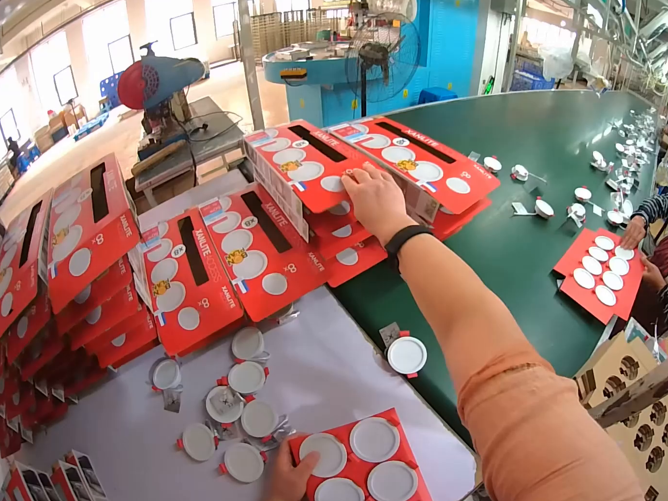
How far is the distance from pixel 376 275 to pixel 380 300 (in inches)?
2.18

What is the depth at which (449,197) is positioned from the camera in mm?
519

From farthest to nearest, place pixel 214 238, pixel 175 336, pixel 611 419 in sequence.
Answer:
pixel 214 238 → pixel 175 336 → pixel 611 419

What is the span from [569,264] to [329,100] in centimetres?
217.6

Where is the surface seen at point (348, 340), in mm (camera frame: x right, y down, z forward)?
(28, 180, 578)

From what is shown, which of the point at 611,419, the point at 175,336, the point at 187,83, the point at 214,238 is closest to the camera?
the point at 611,419

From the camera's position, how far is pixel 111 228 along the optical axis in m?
0.329

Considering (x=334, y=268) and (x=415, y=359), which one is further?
(x=334, y=268)

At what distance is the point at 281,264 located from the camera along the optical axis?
581mm

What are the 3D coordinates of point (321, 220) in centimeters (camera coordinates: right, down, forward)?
(-2.5, -5.8, 57.3)

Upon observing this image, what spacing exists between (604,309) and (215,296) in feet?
2.980

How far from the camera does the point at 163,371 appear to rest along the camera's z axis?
523 mm

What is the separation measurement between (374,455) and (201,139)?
1.475m

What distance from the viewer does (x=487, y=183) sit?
0.555 meters

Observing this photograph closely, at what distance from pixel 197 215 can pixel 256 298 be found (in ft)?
1.063

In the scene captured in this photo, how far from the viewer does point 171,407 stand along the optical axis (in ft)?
1.616

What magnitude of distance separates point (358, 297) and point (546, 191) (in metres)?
0.913

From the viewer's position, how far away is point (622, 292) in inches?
20.17

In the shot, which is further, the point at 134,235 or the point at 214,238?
the point at 214,238

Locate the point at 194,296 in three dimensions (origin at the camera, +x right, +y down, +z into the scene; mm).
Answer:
(-279, 91, 541)

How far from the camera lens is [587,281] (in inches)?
22.46

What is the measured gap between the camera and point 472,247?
0.757 m

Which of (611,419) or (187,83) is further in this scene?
(187,83)
